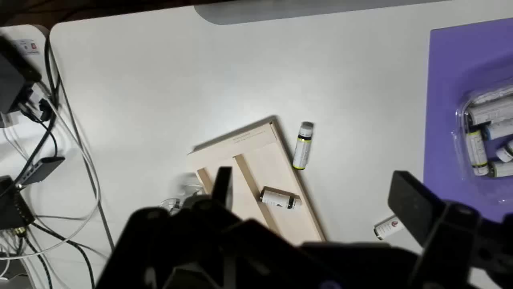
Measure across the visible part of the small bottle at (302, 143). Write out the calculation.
Physical size ~ 9.0 cm
Endpoints: (298, 169), (307, 122)
Size in the image = sqrt((307 - 298)**2 + (169 - 122)**2) = 48 px
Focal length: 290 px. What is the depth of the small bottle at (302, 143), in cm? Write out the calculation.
Depth = focal length * physical size / size in the image = 290 * 9.0 / 48 = 54.4 cm
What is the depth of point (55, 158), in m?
0.664
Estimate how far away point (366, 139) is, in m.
0.506
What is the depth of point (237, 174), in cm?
57.3
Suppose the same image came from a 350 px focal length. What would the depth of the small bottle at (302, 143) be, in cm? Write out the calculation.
Depth = focal length * physical size / size in the image = 350 * 9.0 / 48 = 65.6 cm
